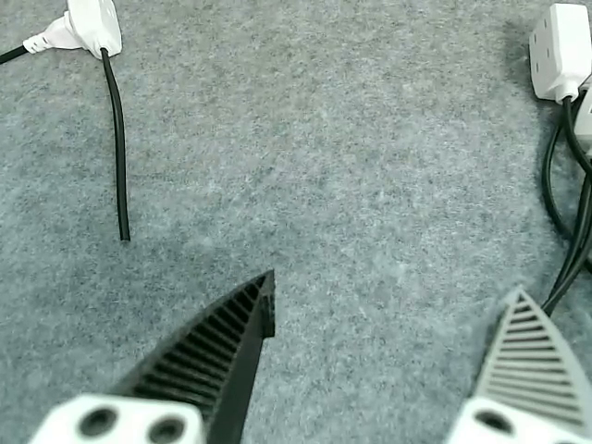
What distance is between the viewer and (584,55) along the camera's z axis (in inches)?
8.83

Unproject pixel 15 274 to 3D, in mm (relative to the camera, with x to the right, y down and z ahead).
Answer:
(-150, 28, 224)

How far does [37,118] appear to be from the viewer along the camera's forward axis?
10.28 inches

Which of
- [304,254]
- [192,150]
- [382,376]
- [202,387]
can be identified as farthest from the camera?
[192,150]

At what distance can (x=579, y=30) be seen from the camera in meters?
0.228

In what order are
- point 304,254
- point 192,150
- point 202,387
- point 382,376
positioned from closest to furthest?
1. point 202,387
2. point 382,376
3. point 304,254
4. point 192,150

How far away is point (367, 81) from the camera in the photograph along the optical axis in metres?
0.258

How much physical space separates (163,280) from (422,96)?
0.182 meters

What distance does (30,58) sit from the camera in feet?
0.917

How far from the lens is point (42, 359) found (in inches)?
8.14

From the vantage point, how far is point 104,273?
22.2 cm

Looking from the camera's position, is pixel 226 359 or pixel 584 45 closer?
pixel 226 359

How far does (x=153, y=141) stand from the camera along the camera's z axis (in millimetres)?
250

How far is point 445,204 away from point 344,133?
0.229 feet

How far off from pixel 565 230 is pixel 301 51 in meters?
0.185

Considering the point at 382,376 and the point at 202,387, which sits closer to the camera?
the point at 202,387

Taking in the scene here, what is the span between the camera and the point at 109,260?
0.735 ft

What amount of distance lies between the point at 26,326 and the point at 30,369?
0.022 m

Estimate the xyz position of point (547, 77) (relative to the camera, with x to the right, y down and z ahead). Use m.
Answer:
(0.140, -0.081, 0.234)

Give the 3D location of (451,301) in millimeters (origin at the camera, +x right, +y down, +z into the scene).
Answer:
(77, 39, 206)

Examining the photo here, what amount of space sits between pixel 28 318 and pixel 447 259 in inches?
8.52

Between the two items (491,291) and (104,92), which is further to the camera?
(104,92)

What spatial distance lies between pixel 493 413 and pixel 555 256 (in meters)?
0.164
